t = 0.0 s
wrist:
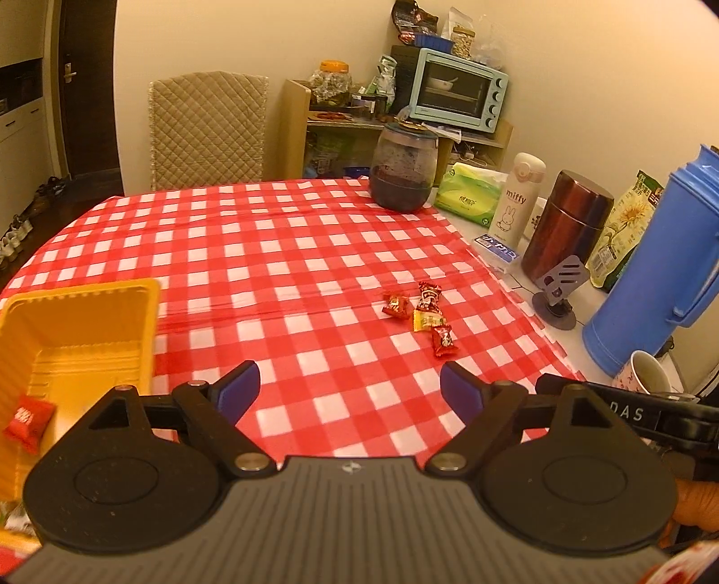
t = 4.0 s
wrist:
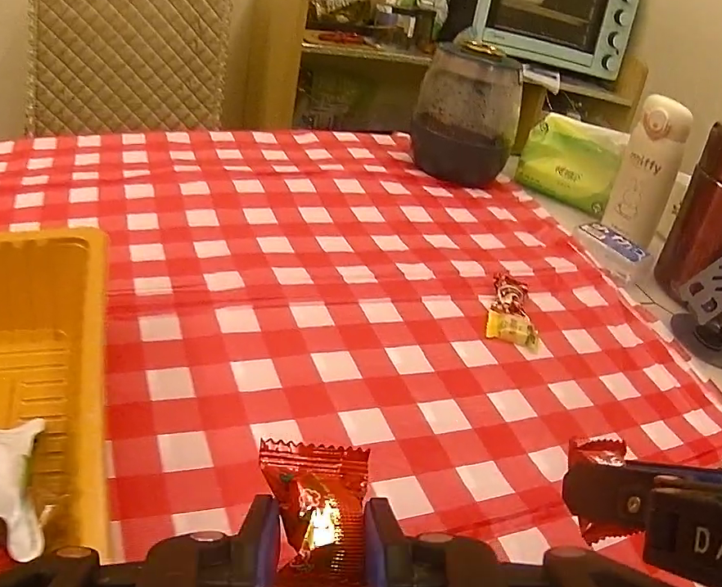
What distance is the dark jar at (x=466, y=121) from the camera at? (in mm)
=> 690 mm.
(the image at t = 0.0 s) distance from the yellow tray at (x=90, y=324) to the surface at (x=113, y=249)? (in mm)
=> 191 mm.
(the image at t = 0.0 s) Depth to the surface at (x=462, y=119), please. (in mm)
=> 1227 mm.
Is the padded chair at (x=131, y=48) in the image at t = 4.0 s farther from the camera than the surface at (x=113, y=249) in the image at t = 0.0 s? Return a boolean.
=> True
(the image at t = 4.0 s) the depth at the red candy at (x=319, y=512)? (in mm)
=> 146 mm.
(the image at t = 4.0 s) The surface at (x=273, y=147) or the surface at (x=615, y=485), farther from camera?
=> The surface at (x=273, y=147).
